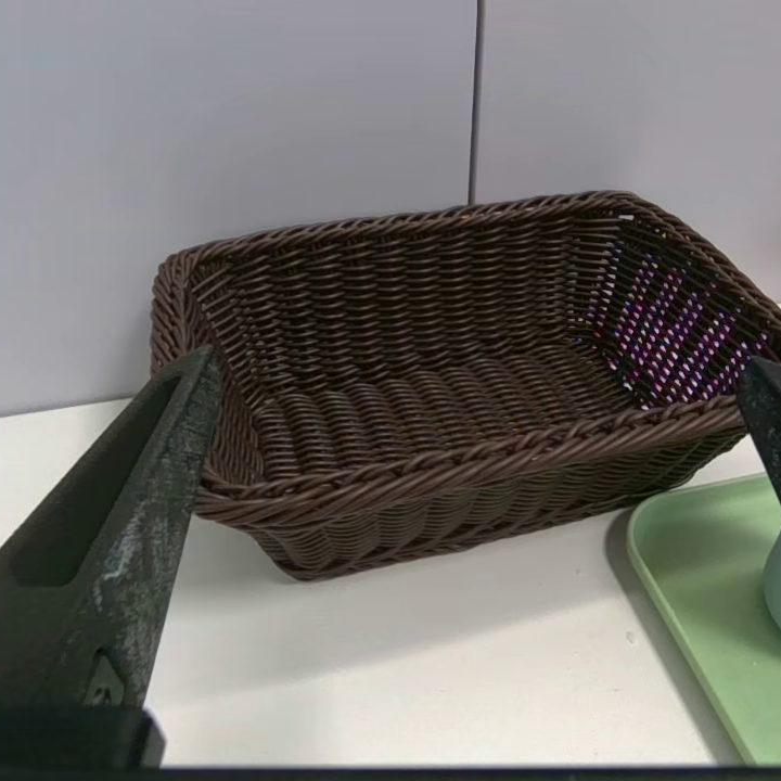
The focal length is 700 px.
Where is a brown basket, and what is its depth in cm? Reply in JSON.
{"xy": [489, 354], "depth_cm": 46.1}
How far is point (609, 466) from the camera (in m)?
0.33
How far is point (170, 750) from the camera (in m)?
0.28
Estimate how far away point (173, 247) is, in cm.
38.9
